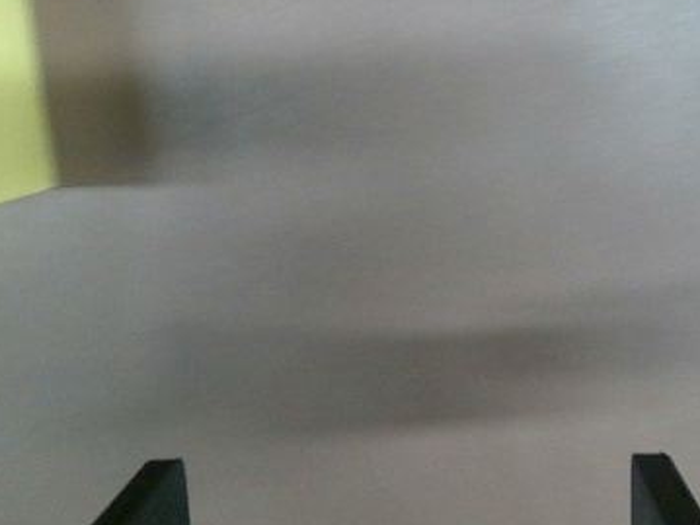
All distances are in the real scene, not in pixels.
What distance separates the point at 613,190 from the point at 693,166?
24 millimetres

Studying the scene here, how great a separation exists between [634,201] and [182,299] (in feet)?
0.474

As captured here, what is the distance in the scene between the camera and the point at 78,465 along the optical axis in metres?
0.276

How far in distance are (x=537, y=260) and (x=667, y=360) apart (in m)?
0.051

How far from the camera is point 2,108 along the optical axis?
22.8 cm

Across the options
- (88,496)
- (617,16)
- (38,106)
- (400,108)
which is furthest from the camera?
(88,496)

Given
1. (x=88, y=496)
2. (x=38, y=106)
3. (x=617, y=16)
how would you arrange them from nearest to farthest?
(x=617, y=16) < (x=38, y=106) < (x=88, y=496)

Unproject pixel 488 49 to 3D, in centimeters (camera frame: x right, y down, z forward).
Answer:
(4.0, -6.1, 21.1)

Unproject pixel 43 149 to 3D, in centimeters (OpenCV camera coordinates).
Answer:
(-9.4, -3.6, 24.6)

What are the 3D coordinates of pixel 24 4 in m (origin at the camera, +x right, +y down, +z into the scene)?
(-0.098, -0.078, 0.237)

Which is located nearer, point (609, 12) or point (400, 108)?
point (609, 12)

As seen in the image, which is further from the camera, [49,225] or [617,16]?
[49,225]

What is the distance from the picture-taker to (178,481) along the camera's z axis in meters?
0.156

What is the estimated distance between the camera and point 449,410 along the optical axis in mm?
243

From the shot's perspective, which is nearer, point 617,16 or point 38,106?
point 617,16

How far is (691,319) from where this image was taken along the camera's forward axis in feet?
0.717

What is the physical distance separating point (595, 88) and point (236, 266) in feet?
0.403

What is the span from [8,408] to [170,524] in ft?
0.481

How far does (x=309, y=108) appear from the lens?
0.745ft

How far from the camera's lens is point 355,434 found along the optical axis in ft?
0.825

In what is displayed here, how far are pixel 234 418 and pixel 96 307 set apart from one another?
0.057 m

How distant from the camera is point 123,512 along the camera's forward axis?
13.6 centimetres

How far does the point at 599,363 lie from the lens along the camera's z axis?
0.228 m
